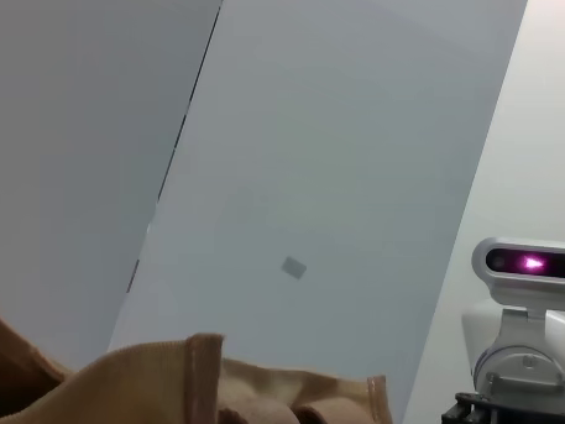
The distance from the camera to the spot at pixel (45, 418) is 32.3 centimeters.
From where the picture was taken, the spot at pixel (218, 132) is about 96.8 centimeters away.
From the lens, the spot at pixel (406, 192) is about 101.5 centimeters away.
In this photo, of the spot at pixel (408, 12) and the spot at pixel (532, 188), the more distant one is the spot at pixel (532, 188).
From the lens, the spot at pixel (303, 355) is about 97.5 centimeters away.
